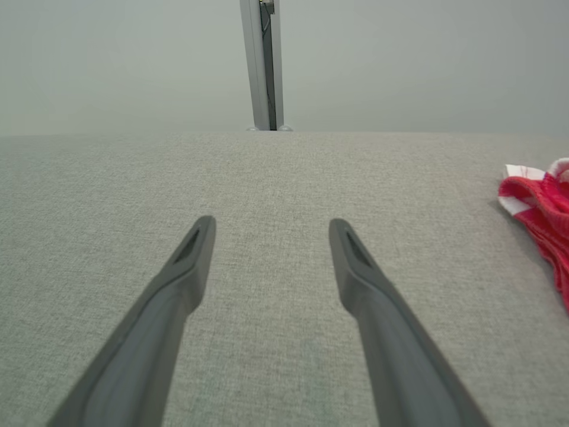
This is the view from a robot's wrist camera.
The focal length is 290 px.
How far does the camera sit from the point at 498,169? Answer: 0.278 m
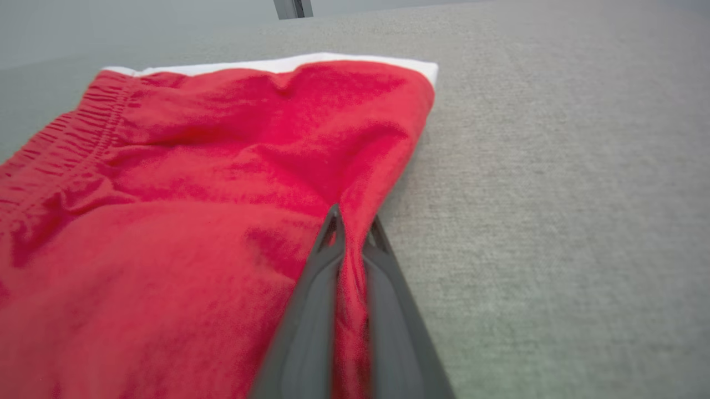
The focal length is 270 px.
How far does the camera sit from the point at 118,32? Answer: 0.548 m
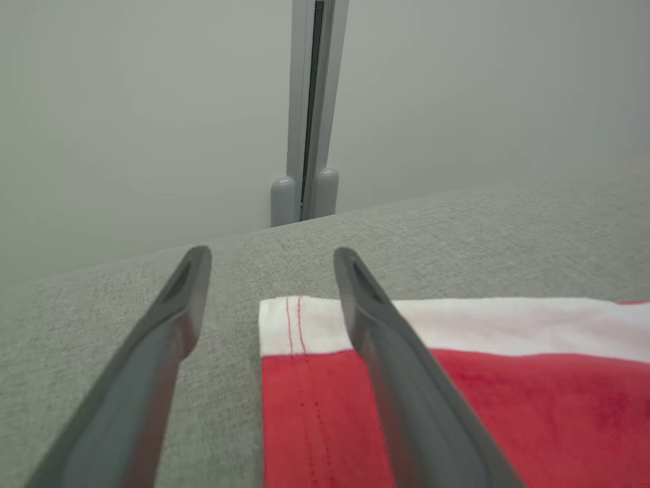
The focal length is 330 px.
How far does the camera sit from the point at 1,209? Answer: 0.332 m
